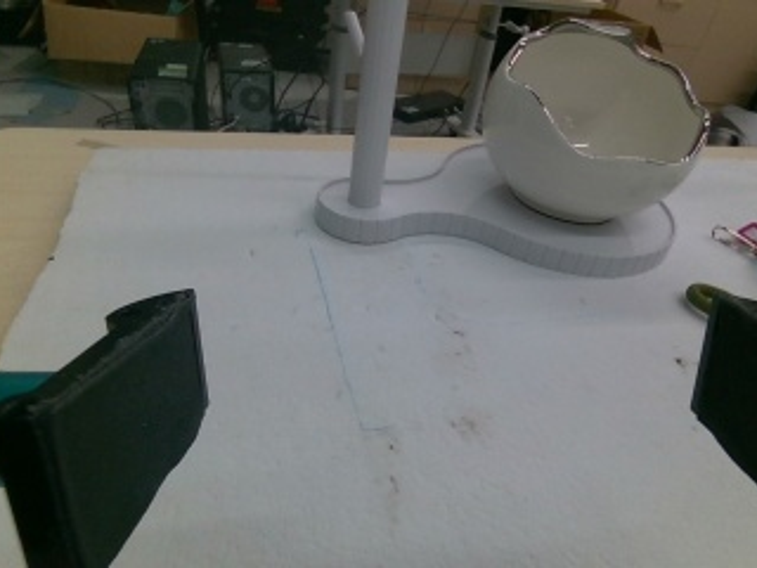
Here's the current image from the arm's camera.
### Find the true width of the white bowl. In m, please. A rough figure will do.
About 0.12 m.

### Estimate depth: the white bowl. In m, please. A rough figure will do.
Roughly 0.37 m.

